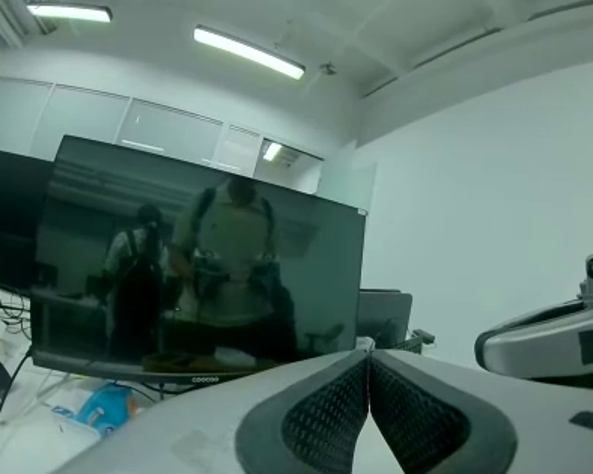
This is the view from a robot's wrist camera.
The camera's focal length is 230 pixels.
The spot at (231, 166) lies at roughly 278.6 cm from the camera.
Measured from the camera, the spot at (494, 322) is 93.6 cm away.
From where the picture was taken, the spot at (366, 146) is about 271.7 cm away.
Measured from the camera, the spot at (532, 223) is 83.1 cm away.
The estimated distance from the spot at (535, 181) to the spot at (494, 322) is 90.2 cm.
Compared with the spot at (413, 339), the spot at (535, 181) is farther from the lens by 25.1 cm.
The camera is separated from the spot at (253, 164) by 288.1 cm.
The direct distance between the spot at (253, 164) and the spot at (231, 166) works out to 27.9 cm.
